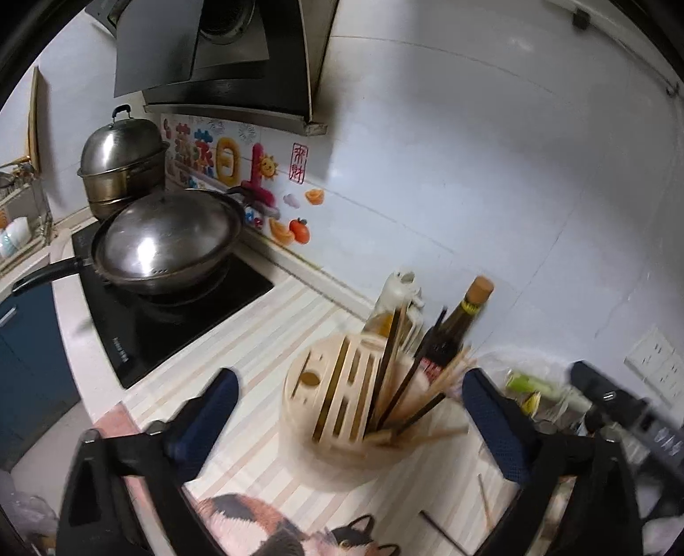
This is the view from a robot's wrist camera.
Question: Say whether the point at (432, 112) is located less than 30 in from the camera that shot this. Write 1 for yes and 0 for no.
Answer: 1

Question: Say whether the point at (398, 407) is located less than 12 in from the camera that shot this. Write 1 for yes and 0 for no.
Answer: 1

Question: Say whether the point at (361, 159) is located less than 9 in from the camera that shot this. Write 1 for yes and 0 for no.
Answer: 0

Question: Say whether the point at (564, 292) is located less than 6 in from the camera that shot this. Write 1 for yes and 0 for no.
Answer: 0

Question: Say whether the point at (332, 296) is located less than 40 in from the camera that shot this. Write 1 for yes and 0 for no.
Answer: 1

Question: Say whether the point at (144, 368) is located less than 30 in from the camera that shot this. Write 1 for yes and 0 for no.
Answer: 1

